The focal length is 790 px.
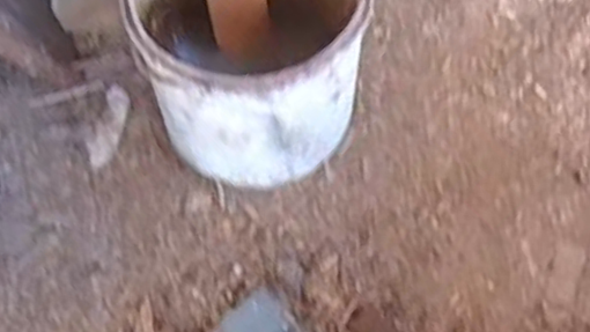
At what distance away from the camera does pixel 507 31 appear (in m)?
0.755

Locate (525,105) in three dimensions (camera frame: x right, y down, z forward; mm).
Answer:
(211, -55, 718)

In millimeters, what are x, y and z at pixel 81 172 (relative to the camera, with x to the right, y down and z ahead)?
(-193, 6, 711)

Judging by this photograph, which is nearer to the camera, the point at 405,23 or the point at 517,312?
the point at 517,312

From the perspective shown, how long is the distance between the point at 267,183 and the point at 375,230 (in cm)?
10.1

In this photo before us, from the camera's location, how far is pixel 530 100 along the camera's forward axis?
719mm

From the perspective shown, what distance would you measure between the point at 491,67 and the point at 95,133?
14.73 inches

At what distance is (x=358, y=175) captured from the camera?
0.698 m

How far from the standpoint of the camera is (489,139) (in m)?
0.702

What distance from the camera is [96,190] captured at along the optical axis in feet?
2.306

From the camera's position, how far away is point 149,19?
64.0 cm

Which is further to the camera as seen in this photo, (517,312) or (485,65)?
(485,65)

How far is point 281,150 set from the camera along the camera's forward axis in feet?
2.067

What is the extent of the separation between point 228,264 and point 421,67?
10.22 inches

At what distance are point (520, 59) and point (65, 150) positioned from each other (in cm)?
43.1

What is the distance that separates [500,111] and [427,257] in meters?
0.156

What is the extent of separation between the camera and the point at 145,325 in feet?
2.121

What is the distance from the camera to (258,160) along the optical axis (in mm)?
637

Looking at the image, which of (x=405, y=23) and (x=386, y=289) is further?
(x=405, y=23)

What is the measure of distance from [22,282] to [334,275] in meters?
0.265

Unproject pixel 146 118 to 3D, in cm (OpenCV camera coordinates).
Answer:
(-13.6, -4.4, 71.9)
